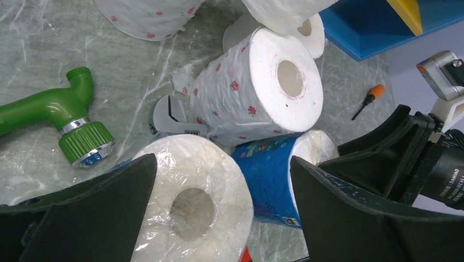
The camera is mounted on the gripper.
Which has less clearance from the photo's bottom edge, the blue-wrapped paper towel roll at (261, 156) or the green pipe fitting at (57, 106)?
the blue-wrapped paper towel roll
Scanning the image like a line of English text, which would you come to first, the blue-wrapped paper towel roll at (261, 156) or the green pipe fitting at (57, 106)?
the green pipe fitting
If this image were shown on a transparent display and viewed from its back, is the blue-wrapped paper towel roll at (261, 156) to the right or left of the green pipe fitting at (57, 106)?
left
